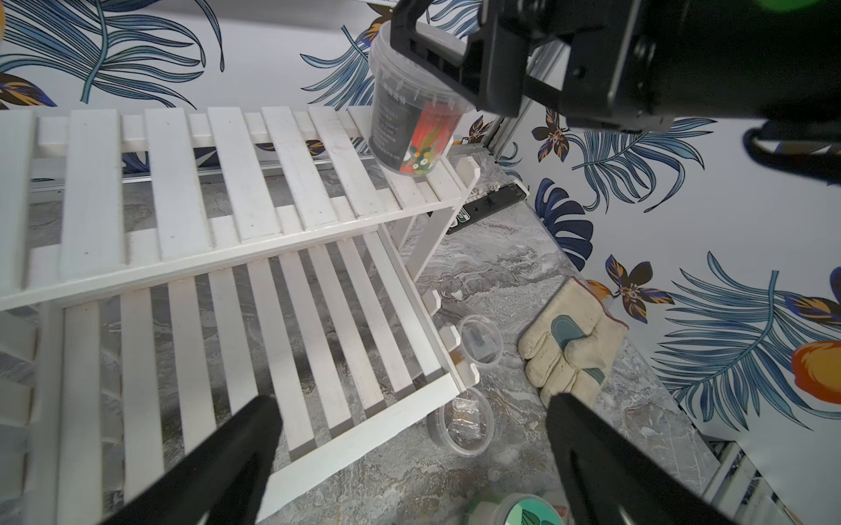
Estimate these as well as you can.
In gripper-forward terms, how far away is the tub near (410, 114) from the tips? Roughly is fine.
0.13 metres
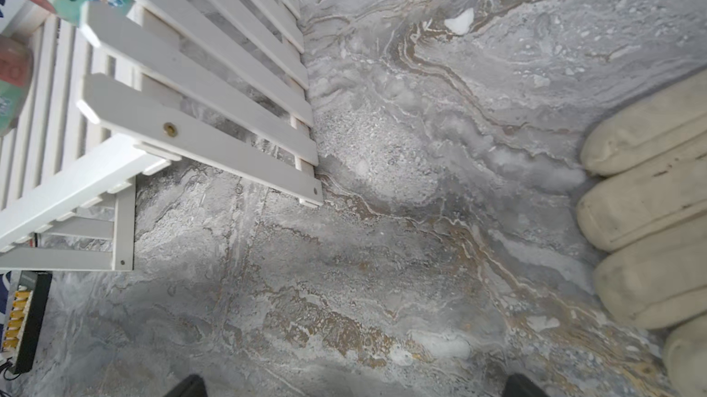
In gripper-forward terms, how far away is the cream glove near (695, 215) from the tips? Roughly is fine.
0.08 metres
